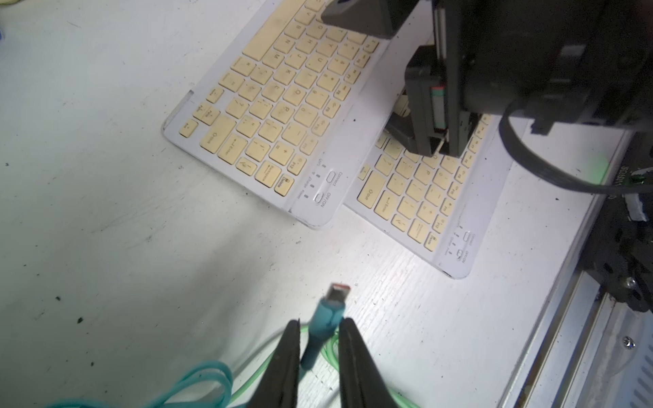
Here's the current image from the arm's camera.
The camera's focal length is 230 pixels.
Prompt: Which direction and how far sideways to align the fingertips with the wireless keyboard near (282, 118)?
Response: 0.034 m to the left

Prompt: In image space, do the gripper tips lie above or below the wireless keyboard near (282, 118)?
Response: below

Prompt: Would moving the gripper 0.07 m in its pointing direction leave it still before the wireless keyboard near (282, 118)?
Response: yes

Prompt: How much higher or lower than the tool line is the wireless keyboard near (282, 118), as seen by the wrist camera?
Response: 0.060 m up

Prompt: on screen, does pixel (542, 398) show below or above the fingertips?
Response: below

